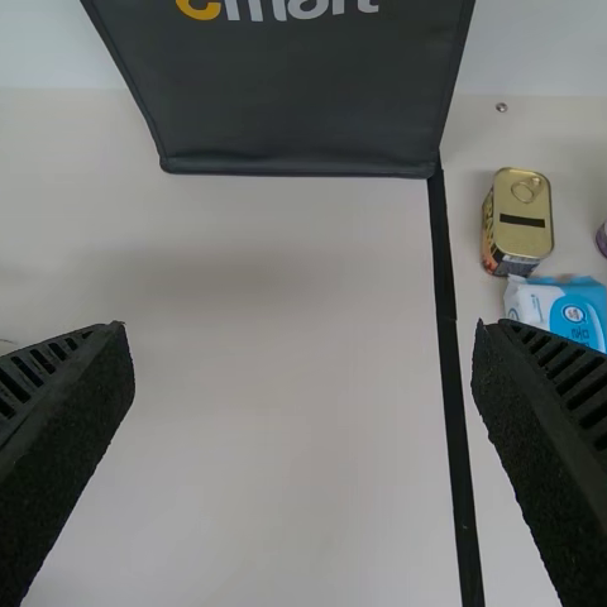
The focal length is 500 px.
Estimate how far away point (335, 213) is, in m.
0.525
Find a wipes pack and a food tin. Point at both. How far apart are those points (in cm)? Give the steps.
Wipes pack: at (569, 309), depth ≈ 42.3 cm
Food tin: at (519, 230), depth ≈ 46.5 cm
Difference in the image plane ≈ 7.8 cm
Depth difference = 46.5 - 42.3 = 4.2 cm
Total distance = sqrt(difference in the image plane^2 + depth difference^2) = sqrt(7.8^2 + 4.2^2) = 8.9 cm
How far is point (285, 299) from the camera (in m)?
0.481
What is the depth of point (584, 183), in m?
0.551
